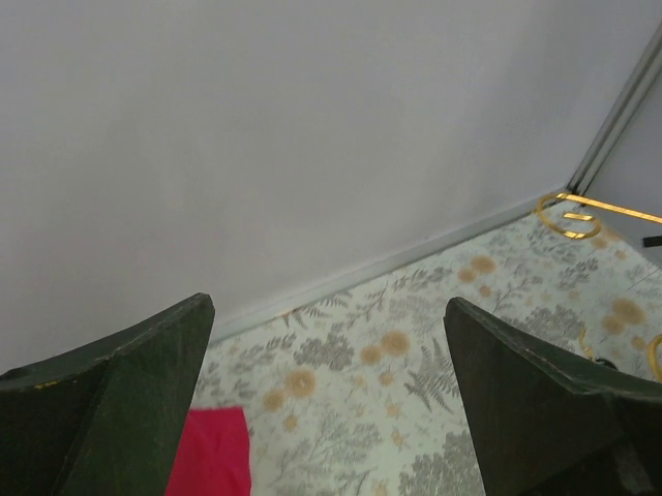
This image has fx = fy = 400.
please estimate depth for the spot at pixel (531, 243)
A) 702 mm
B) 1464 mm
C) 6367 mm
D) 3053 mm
A
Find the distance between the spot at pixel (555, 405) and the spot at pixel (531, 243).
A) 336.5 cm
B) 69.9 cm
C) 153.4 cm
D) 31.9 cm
B
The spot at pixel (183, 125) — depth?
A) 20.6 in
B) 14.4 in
B
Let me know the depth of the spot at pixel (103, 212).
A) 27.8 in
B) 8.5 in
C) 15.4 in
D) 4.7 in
C
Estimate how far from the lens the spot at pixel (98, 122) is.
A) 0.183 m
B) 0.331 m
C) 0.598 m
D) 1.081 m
B
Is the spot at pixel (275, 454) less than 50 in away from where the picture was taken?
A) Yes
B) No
A
